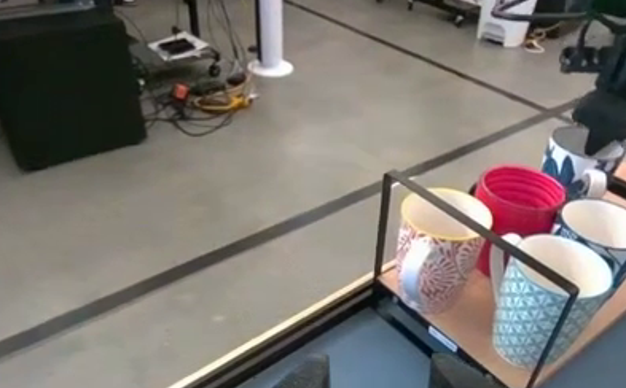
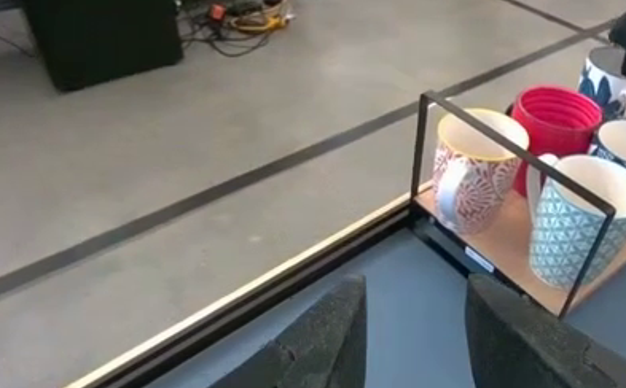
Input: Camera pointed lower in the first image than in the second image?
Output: no
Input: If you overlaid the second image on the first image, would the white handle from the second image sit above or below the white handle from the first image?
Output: above
